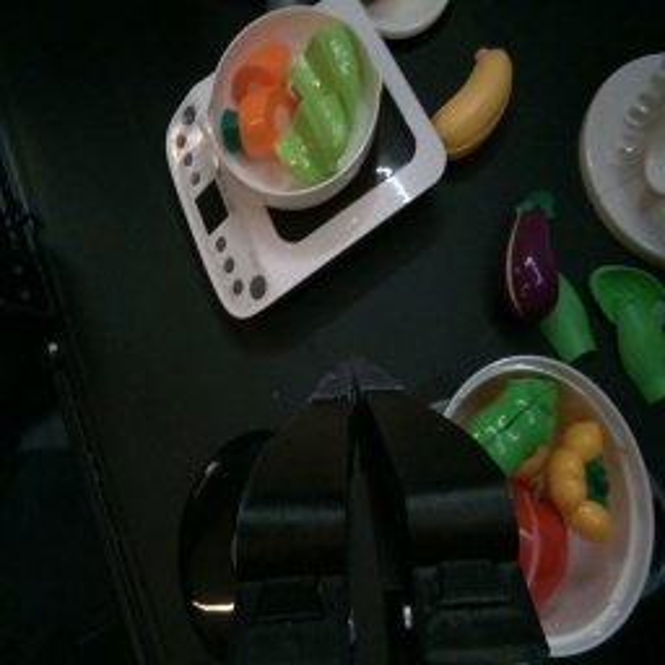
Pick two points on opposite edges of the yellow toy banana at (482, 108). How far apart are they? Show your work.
Real size ~ 3.7 cm
Edge pixels: (459, 92), (499, 120)
Size in the image = sqrt((499 - 459)**2 + (120 - 92)**2) = 49 px
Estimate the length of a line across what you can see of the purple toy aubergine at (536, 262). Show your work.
Real size ~ 3.3 cm
Edge pixels: (505, 262), (554, 262)
Size in the image = 554 - 505 = 49 px
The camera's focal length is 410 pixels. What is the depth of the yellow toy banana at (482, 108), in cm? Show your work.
Depth = focal length * real size / size in the image = 410 * 3.7 / 49 = 31.0 cm
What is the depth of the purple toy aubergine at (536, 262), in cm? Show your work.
Depth = focal length * real size / size in the image = 410 * 3.3 / 49 = 27.6 cm
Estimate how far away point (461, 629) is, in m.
0.067
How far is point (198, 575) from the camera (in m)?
0.290
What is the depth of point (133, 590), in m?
0.303
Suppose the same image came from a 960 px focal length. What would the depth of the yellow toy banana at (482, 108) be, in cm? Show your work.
Depth = focal length * real size / size in the image = 960 * 3.7 / 49 = 72.5 cm
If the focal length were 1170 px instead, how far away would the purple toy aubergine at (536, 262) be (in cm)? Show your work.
Depth = focal length * real size / size in the image = 1170 * 3.3 / 49 = 78.8 cm
